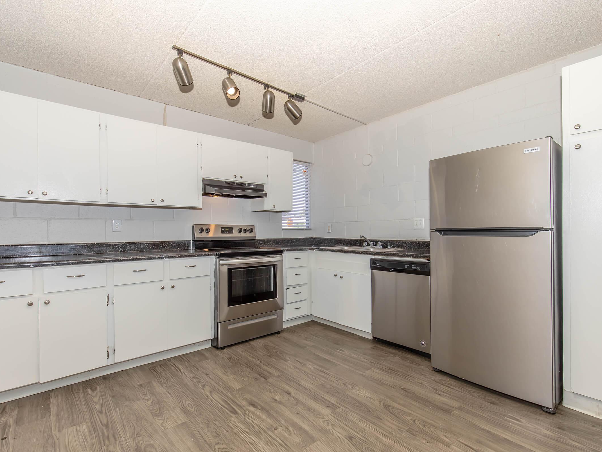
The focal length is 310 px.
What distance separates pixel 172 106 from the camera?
11.2ft

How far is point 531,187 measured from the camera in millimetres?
1926

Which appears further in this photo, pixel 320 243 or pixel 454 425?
pixel 320 243

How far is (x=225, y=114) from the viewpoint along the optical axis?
369cm

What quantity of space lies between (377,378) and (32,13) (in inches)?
134

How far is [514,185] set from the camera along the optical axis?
1.99 m

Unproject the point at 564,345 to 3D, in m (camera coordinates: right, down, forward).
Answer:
(1.67, 0.75, 1.94)

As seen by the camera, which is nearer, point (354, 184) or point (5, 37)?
point (5, 37)

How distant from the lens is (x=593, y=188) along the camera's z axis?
1845 millimetres

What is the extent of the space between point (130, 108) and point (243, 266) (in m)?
1.93

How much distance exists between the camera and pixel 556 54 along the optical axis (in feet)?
7.94

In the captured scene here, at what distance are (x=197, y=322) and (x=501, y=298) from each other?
2.50 meters

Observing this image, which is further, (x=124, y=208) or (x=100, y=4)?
(x=124, y=208)

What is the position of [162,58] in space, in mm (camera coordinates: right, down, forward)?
(-1103, -1336, 2524)

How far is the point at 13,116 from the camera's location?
232cm

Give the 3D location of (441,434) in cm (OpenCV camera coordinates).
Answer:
(78, 116, 172)

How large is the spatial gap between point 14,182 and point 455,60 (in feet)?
11.5

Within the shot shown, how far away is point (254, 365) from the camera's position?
2617mm

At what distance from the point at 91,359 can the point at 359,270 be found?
7.89 ft

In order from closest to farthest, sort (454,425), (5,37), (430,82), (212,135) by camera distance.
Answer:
1. (454,425)
2. (5,37)
3. (430,82)
4. (212,135)

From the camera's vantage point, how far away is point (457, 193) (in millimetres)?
2267

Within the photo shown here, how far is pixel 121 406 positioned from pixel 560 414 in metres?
2.76

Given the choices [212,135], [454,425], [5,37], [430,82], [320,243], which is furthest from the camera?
[320,243]
